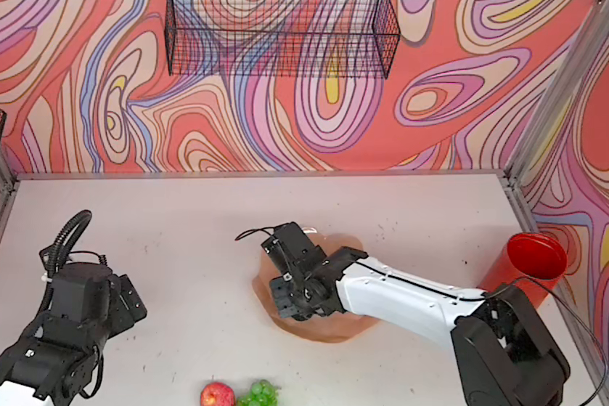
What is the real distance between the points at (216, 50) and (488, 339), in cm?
75.2
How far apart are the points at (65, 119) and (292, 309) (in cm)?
65.9
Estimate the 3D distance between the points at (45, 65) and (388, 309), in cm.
82.2
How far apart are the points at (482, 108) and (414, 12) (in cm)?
29.5
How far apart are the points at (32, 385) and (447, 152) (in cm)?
106.0
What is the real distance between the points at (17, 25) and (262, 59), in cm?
47.0
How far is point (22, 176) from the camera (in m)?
1.25
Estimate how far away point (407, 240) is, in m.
1.12
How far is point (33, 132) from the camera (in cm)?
118.1
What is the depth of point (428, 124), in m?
1.20
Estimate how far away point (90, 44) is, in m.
1.03
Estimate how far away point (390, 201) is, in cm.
121.2
